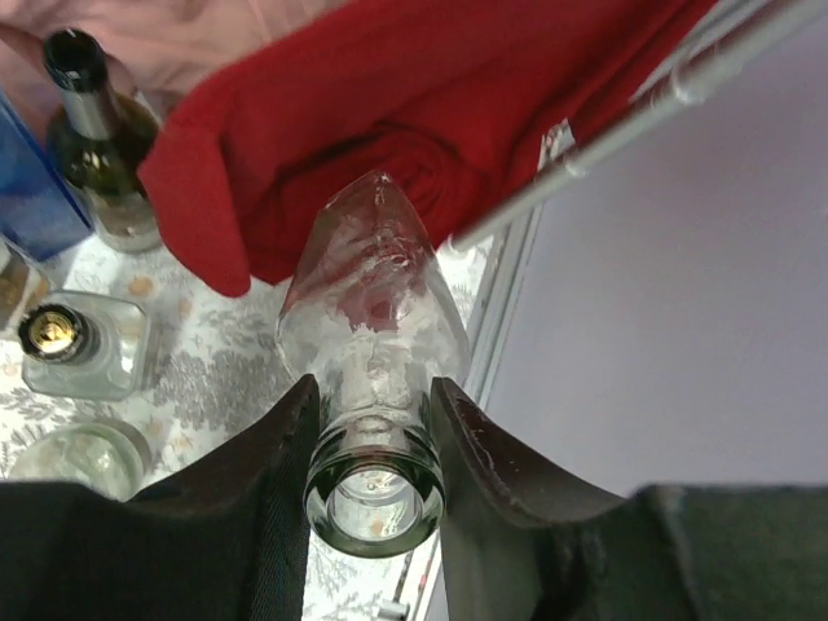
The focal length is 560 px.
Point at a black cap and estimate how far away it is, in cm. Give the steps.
Location: (73, 51)
Endpoints: (44, 60), (105, 60)
Size in the image = 105 − 44 = 61 px
Physical size ≈ 2.8 cm
Depth = focal length × physical size / size in the image = 560 × 2.8 / 61 = 25.7 cm
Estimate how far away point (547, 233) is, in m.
0.700
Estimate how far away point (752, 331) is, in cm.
38.3
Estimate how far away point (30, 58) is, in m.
0.436
